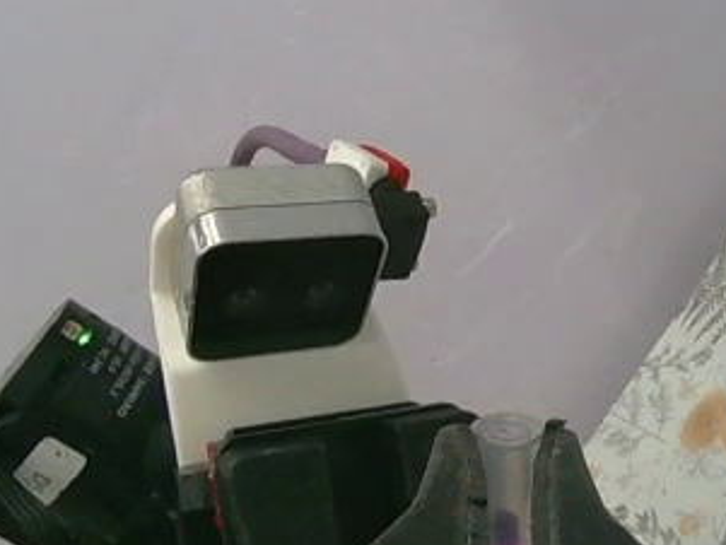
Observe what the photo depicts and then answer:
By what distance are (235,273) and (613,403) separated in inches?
21.87

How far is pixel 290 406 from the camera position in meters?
0.231

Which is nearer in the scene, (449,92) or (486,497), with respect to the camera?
(486,497)

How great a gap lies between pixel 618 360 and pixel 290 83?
1.080 ft

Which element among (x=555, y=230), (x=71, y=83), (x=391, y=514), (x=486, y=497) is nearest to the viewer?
(x=486, y=497)

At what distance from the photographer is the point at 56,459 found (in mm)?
275

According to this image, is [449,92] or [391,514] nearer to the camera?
[391,514]

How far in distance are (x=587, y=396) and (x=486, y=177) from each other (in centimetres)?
19.6

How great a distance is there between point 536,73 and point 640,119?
91 mm

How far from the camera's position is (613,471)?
2.143ft

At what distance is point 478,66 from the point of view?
2.282ft

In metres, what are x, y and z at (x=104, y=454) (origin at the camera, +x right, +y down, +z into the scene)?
(-0.071, 0.051, 0.277)

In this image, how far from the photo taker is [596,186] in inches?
28.37

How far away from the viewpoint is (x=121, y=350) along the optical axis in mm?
290

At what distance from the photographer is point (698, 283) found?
739 mm

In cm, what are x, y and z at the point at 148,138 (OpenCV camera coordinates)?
(-14.1, -8.9, 67.6)

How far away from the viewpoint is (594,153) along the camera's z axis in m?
0.716

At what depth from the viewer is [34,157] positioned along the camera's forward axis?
26.36 inches

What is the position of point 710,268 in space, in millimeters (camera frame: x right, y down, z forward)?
(268, -4, 704)

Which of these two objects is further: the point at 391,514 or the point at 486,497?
the point at 391,514

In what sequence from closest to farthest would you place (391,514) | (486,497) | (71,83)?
(486,497) < (391,514) < (71,83)

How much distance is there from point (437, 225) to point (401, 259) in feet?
1.567

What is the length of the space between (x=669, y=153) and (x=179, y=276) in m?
0.584
